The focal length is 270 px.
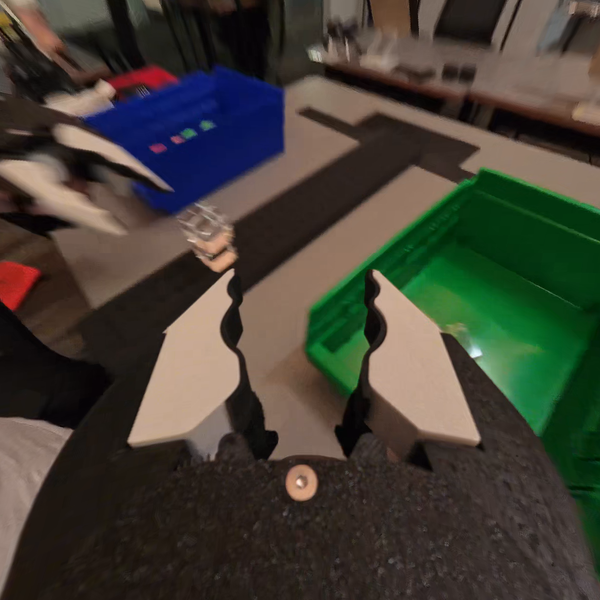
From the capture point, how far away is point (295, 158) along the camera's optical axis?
52.7 centimetres

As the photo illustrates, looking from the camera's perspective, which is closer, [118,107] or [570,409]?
[570,409]

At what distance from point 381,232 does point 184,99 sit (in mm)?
485

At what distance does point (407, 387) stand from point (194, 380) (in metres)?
0.06

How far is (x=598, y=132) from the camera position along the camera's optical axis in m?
1.10

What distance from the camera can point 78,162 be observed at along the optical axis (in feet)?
0.90

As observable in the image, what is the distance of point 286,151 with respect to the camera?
0.54 meters

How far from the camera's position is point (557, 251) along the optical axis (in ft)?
0.95

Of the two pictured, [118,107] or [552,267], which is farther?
[118,107]

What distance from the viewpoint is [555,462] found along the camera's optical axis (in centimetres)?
20.1

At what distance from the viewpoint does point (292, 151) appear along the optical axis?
0.54 metres

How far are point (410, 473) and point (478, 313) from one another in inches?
12.67

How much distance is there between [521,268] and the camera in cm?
32.7

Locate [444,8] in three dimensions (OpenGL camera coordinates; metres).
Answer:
(1.132, 2.277, -2.034)

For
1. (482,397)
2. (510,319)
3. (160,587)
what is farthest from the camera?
(510,319)

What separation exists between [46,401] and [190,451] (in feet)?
2.91

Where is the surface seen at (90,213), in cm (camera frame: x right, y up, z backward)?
(-18.4, 7.7, -23.9)

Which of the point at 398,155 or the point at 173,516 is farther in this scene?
the point at 398,155

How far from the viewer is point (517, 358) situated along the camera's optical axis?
0.908 ft

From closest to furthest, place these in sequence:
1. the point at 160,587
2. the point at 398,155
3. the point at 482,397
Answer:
the point at 160,587, the point at 482,397, the point at 398,155

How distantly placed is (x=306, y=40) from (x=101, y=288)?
5.81 m

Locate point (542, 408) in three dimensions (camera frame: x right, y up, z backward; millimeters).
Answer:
(233, -103, -249)

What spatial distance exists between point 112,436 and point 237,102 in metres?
0.67
